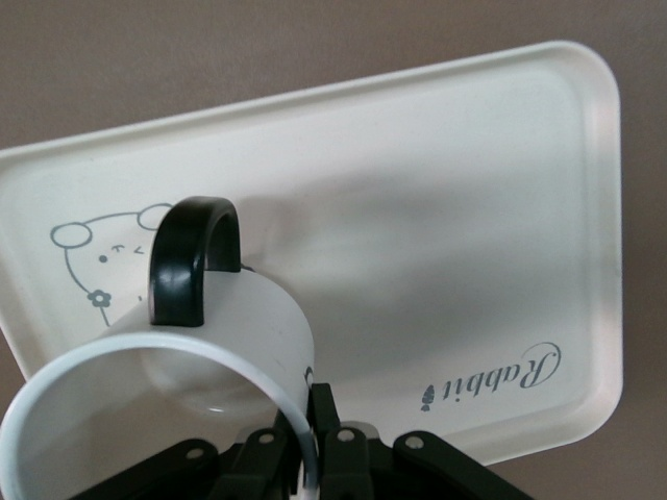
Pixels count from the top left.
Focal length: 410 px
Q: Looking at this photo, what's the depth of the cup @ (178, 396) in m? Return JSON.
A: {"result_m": 0.200}
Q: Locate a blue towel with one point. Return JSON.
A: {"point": null}
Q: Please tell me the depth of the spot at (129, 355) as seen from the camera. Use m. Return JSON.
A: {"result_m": 0.179}
